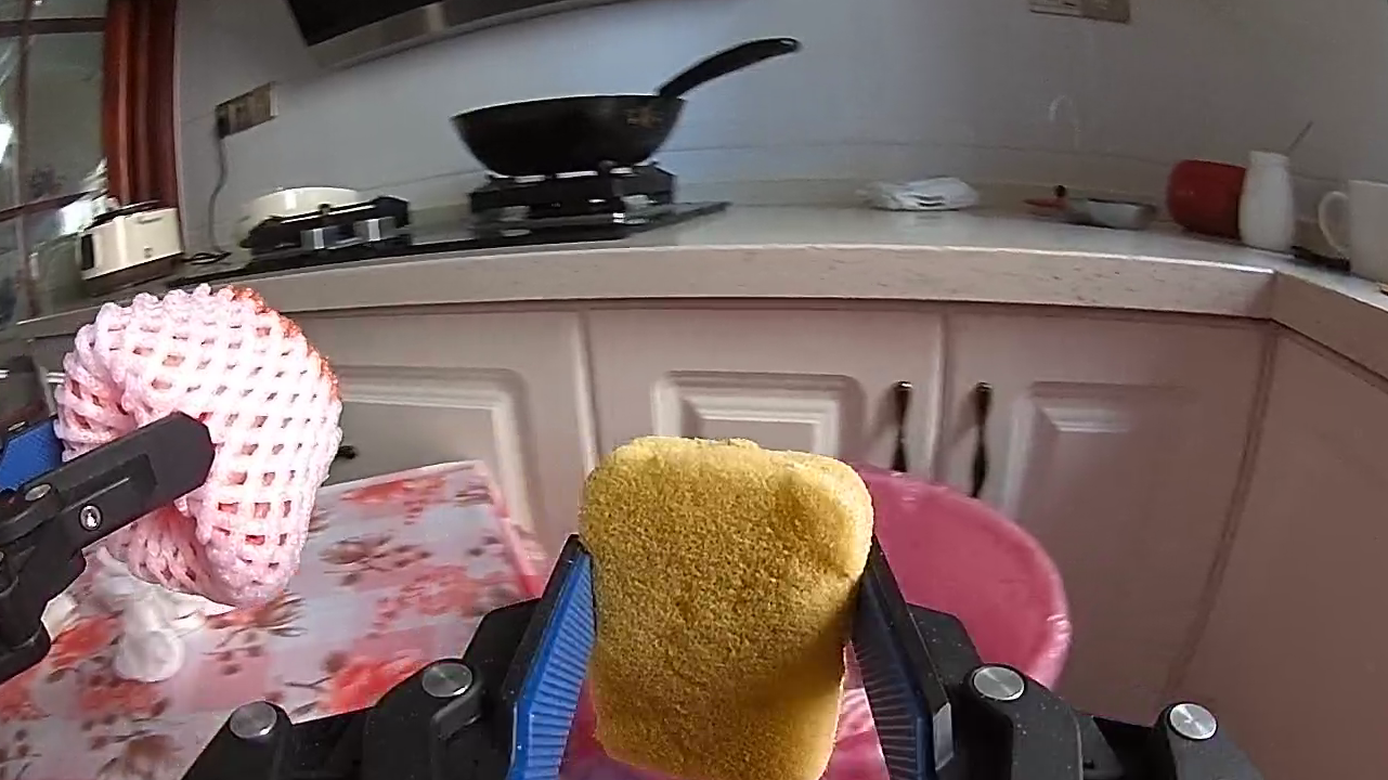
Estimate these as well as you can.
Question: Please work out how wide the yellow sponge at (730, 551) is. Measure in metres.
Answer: Roughly 0.044 m

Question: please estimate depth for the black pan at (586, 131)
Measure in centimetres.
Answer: Roughly 71.8 cm

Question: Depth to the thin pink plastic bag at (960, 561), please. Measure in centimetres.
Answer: Roughly 36.6 cm

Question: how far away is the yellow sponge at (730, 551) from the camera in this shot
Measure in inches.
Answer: Roughly 4.3 in

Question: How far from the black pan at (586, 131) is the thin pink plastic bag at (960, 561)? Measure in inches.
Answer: Roughly 23.9 in

